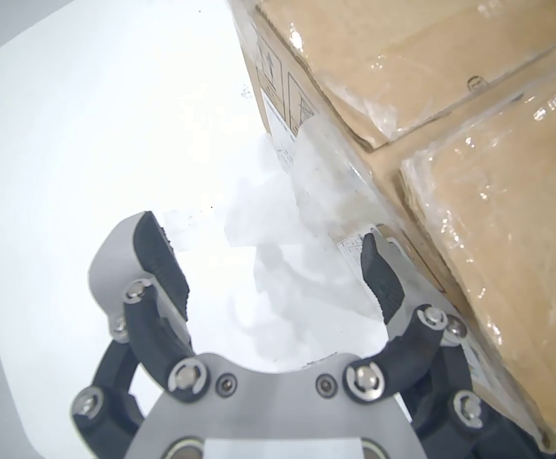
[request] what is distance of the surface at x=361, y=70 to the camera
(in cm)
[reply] approximately 8.5 cm
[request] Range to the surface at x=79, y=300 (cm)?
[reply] approximately 25.7 cm
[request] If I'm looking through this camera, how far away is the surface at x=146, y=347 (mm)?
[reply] approximately 68 mm
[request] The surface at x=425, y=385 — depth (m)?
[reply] approximately 0.074 m
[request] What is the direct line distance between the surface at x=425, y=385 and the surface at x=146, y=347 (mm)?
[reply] approximately 88 mm
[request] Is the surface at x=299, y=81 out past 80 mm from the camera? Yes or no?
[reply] yes
